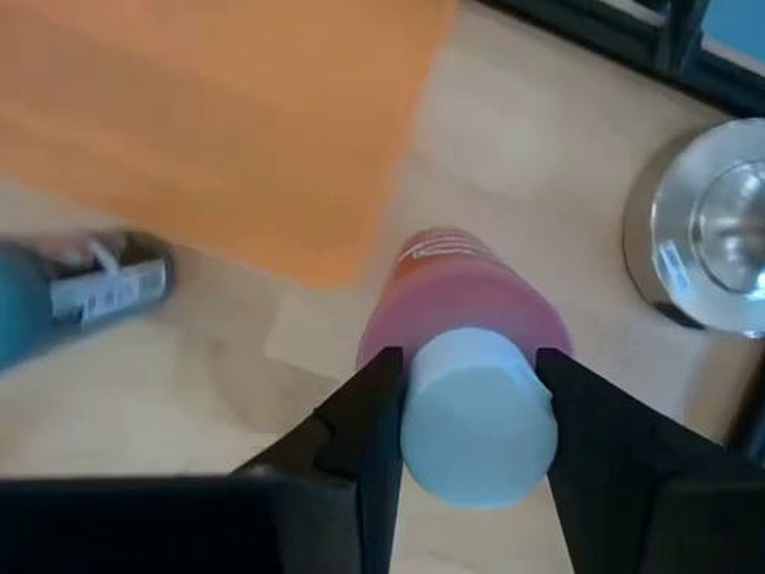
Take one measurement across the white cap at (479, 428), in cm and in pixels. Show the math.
Actual size: about 3.2 cm
Edges: (479, 329), (479, 507)
Size in the image = 507 - 329 = 178 px
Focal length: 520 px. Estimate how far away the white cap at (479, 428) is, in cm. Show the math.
Depth = focal length * actual size / size in the image = 520 * 3.2 / 178 = 9.3 cm
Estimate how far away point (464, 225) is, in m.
0.319
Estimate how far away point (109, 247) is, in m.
0.242
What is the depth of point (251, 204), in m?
0.305
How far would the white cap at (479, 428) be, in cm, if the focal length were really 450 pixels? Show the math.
Depth = focal length * actual size / size in the image = 450 * 3.2 / 178 = 8.1 cm
